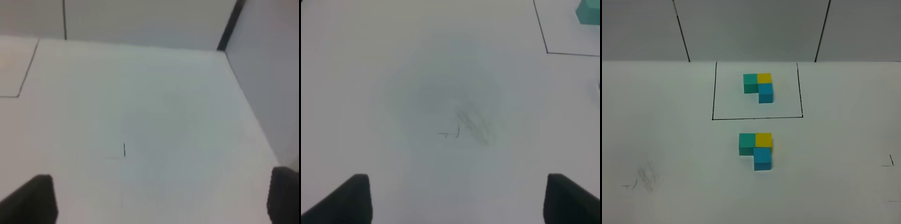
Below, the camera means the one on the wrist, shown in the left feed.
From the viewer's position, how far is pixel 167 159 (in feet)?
1.584

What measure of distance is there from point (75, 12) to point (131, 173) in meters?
0.407

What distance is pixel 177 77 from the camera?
0.649m

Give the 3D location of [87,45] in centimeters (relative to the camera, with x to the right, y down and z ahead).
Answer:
(-15.1, -17.0, 70.1)

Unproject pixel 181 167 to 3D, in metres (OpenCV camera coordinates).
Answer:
(0.056, 0.090, 0.474)

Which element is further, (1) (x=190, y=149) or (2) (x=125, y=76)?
(2) (x=125, y=76)

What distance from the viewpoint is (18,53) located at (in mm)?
642

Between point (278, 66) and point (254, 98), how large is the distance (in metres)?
0.091

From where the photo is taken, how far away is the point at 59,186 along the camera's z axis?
427 millimetres

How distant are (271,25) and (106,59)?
0.363m

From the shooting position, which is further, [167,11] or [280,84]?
[167,11]

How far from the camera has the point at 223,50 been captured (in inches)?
29.93

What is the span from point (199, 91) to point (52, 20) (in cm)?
37.6

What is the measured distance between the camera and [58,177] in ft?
1.437

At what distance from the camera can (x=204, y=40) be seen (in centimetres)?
74.9

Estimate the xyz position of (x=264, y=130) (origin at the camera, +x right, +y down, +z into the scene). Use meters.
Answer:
(0.226, 0.032, 0.553)

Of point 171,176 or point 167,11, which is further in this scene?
point 167,11

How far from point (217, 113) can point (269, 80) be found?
11.8 centimetres

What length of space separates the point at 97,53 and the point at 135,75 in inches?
4.61

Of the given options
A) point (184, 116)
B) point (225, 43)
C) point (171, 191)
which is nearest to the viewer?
point (171, 191)

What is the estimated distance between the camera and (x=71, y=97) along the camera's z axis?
1.853ft

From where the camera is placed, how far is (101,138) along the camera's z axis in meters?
0.500

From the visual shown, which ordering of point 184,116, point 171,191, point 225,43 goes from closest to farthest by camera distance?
point 171,191
point 184,116
point 225,43
